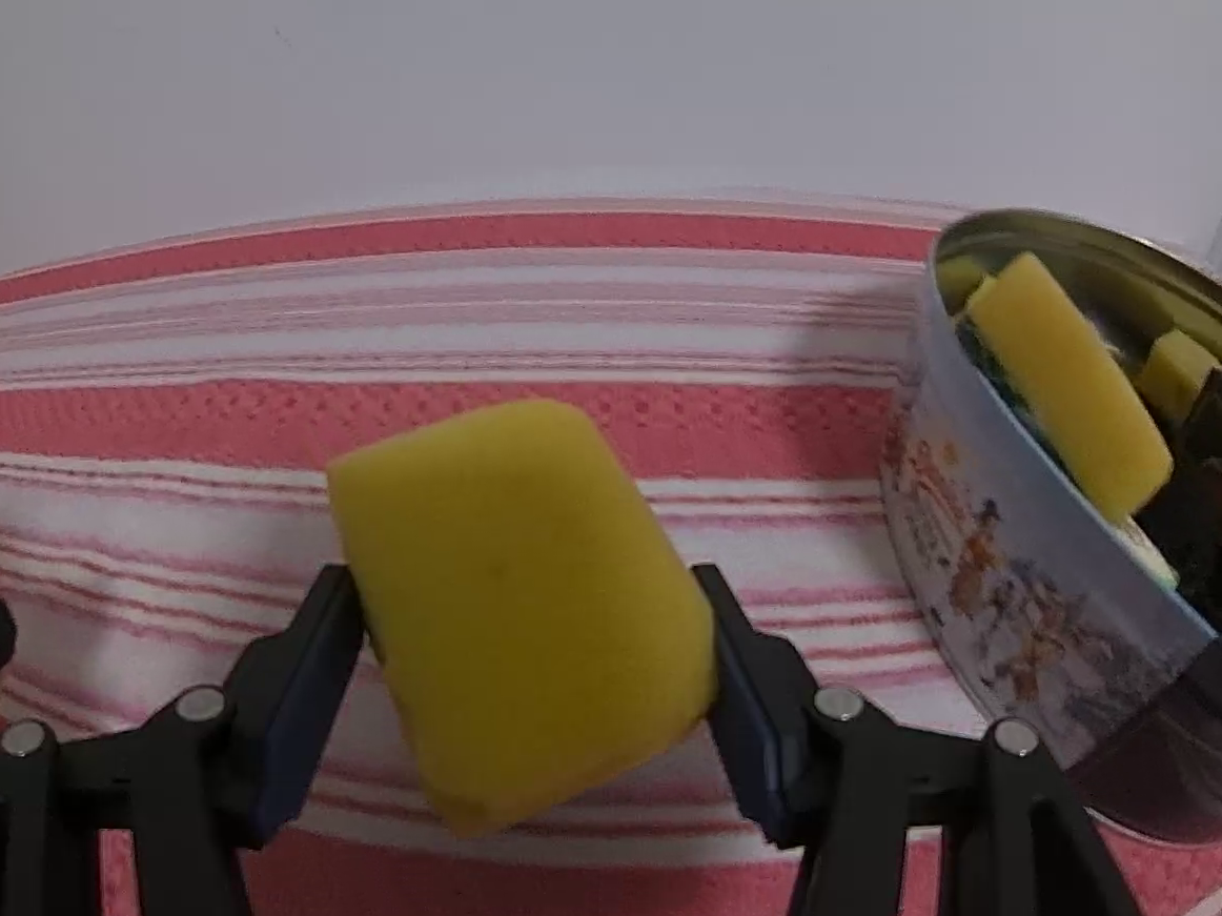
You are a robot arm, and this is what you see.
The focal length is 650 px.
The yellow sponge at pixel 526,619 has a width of 5.2 centimetres.
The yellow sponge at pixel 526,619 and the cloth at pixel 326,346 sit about 21.9 centimetres from each other.
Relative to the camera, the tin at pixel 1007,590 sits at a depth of 11.0 centimetres.
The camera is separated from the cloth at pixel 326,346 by 28.5 centimetres.
